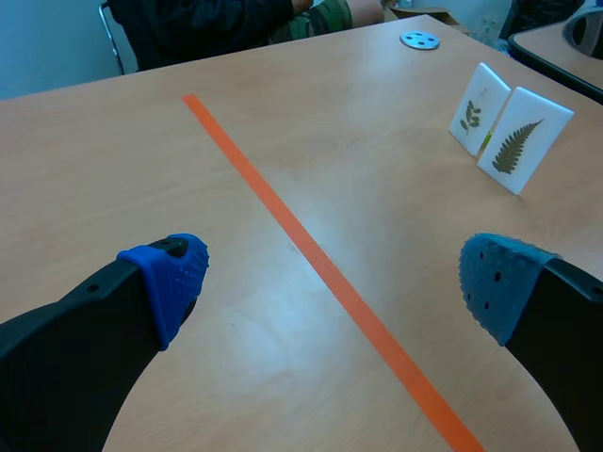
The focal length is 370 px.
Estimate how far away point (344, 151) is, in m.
0.455
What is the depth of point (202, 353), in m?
0.293
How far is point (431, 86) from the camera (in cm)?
57.9
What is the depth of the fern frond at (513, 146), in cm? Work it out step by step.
Actual span ≈ 5.8 cm
Opposite edges: (500, 172), (525, 126)
Span in pixels = √((525 − 500)² + (172 − 126)²) = 52 px
Depth = focal length × actual span / span in pixels = 370 × 5.8 / 52 = 41.3 cm
